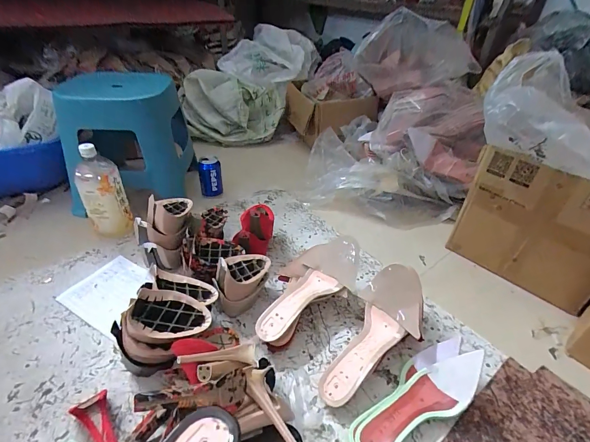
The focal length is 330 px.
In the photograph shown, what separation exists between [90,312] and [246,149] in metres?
0.803

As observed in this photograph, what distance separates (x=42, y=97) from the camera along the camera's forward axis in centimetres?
85.7

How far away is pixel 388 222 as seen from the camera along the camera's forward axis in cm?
92.4

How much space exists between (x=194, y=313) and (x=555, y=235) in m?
0.702

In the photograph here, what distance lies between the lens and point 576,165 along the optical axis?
54.4cm

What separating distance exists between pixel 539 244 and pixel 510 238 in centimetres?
5.4

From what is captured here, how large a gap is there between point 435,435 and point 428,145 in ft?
2.397

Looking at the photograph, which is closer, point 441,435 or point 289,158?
point 441,435

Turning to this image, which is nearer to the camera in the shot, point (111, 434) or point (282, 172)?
point (111, 434)

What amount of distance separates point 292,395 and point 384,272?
0.261 metres

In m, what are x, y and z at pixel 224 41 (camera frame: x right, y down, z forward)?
(-0.445, -1.128, 2.045)

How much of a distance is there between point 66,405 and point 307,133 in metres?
1.072

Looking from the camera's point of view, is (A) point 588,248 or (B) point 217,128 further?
(B) point 217,128

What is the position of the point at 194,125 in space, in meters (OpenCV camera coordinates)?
(-0.383, -0.367, 1.247)

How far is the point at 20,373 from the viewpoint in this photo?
0.541 metres

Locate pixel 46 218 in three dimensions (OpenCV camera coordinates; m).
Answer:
(-0.665, -0.005, 0.873)

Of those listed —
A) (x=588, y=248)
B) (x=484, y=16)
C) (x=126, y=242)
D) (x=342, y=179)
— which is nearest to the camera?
(x=588, y=248)

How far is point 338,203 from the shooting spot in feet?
3.150

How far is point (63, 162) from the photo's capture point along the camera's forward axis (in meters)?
0.888

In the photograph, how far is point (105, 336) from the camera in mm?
601

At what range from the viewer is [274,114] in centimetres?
131.3

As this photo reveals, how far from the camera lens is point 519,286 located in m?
0.741

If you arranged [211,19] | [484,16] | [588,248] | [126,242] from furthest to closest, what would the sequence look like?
[211,19] → [484,16] → [126,242] → [588,248]
